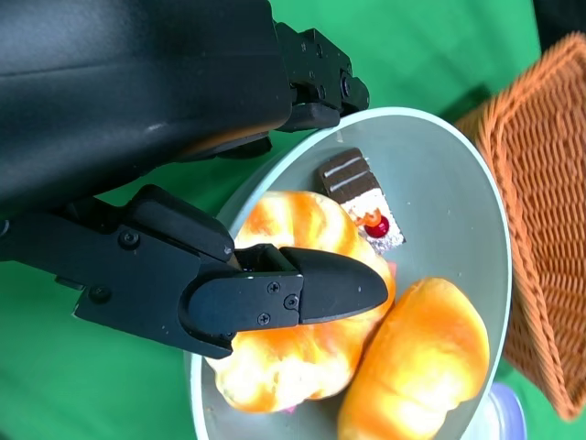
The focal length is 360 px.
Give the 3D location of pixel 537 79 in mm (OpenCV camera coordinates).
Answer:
(165, -98, 246)

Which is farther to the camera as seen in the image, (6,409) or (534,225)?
(534,225)

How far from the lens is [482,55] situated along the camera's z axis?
354mm

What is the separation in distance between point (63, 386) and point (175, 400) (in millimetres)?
62

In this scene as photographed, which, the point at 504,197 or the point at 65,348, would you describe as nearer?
the point at 65,348

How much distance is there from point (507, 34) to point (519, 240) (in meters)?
0.255

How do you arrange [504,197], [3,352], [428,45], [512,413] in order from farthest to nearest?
[512,413]
[428,45]
[504,197]
[3,352]

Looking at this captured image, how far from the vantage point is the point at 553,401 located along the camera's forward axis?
0.294m

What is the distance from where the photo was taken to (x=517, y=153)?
361 millimetres

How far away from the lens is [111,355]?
0.615 feet

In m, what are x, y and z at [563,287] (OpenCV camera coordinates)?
(0.296, 0.075, 0.396)

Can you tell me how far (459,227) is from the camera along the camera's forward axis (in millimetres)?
232

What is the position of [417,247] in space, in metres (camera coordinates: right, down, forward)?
(0.080, 0.018, 0.243)

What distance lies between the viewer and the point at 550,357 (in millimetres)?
277

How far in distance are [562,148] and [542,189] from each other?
0.049 meters

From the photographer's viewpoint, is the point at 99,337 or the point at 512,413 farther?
the point at 512,413

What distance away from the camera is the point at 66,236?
7.2cm

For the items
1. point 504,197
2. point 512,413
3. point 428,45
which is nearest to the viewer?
point 504,197

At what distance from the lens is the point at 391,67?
28.5 cm

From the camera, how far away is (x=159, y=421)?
0.205 metres

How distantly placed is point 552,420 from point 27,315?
0.616 m

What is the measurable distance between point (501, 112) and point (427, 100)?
93 millimetres

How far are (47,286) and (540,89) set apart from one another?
15.87 inches
